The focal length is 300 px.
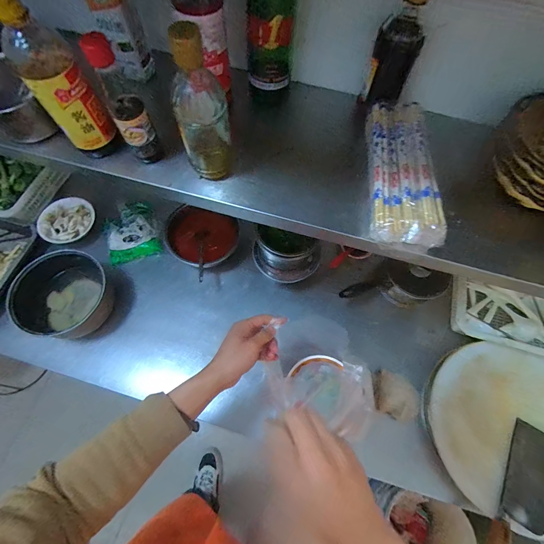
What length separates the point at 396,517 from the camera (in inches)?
41.67

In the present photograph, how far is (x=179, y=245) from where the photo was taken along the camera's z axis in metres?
0.832

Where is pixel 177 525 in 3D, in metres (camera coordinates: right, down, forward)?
(-0.211, 0.569, 0.678)

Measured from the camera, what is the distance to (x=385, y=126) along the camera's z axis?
0.458 m

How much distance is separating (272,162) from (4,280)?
68.9 cm

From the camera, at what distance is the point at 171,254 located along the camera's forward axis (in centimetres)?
83.2

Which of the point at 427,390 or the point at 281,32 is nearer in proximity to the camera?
the point at 281,32

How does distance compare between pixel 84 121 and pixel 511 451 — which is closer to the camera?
pixel 84 121

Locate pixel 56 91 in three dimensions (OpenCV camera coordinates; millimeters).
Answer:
(-264, -221, 369)

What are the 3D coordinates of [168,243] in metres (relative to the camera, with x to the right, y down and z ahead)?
(-0.287, -0.079, 0.833)

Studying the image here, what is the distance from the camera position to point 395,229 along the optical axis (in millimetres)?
406

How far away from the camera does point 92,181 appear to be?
3.074 feet

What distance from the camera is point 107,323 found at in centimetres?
75.4

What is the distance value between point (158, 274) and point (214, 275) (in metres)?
0.154

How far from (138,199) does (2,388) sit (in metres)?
1.168

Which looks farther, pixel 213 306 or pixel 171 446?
pixel 213 306

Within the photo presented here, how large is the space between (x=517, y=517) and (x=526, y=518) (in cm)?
1.5

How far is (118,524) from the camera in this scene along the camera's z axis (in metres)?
1.104

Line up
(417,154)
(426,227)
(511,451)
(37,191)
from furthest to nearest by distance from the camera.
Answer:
1. (37,191)
2. (511,451)
3. (417,154)
4. (426,227)

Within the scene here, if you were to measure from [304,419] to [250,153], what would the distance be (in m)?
0.479

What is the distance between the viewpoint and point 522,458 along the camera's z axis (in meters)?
0.613

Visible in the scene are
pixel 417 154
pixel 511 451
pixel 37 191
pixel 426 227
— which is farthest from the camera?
pixel 37 191

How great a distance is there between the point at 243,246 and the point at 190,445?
0.955m
